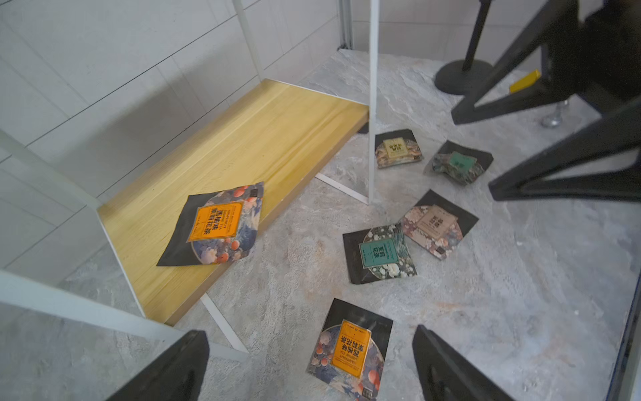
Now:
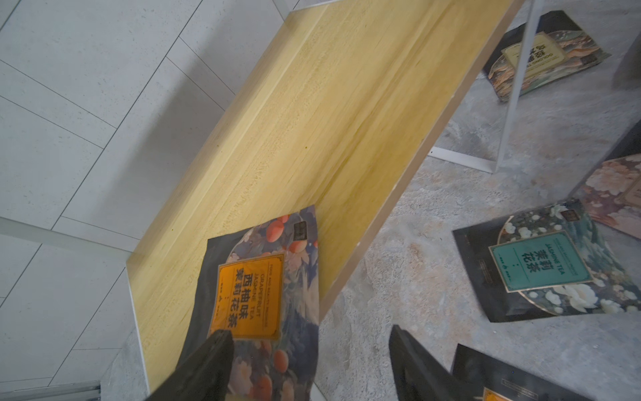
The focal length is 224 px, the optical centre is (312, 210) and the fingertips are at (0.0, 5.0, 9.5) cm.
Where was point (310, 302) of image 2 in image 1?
[254, 221]
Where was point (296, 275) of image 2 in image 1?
[248, 211]
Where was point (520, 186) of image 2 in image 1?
[379, 214]
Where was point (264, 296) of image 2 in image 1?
[229, 219]
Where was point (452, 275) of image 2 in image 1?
[338, 259]
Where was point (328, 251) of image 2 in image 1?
[267, 202]
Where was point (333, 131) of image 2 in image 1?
[280, 151]
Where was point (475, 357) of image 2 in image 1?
[342, 303]
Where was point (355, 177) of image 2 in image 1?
[288, 172]
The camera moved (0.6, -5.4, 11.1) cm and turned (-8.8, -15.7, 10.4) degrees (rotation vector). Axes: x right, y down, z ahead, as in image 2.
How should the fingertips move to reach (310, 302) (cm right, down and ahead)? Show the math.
Same point in image 1: (254, 221)
Lens distortion: small
Corrected for the turn = (254, 221) rotated by (8.8, 15.7, -10.4) degrees = (316, 191)
Shift in y = 191 - 302 = -111 px
Pixels from centre = 191 - 210 = -19 px
Depth = (focal length × move down - pixels from centre × move ahead) / shift = (224 × (-5.4) - (-19) × 11.1) / (-111) = (-1209.6 - (-210.9)) / (-111) = -998.7 / (-111) = 9.0 cm
Right of the camera ≈ -0.1 cm
Down from the camera ≈ 3.4 cm
From the fingertips = (right, down, depth) - fingertips = (-0.1, 3.4, 9.0) - (0.0, 5.0, 9.5) = (-0.1, -1.6, -0.5) cm
Is that point where the fingertips would close? maybe
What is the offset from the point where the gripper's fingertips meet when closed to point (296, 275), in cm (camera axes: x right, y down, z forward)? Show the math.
Same point in image 1: (248, 211)
Lens distortion: small
Corrected for the turn = (248, 211) rotated by (8.8, 15.7, -10.4) degrees = (309, 183)
Shift in y = 183 - 275 = -92 px
Pixels from centre = 183 - 210 = -27 px
Depth = (focal length × move down - pixels from centre × move ahead) / shift = (224 × (-5.4) - (-27) × 11.1) / (-92) = (-1209.6 - (-299.7)) / (-92) = -909.9 / (-92) = 9.9 cm
Right of the camera ≈ -0.7 cm
Down from the camera ≈ 2.7 cm
From the fingertips = (right, down, depth) - fingertips = (-0.7, 2.7, 9.9) - (0.0, 5.0, 9.5) = (-0.7, -2.3, 0.4) cm
Is that point where the fingertips would close? no
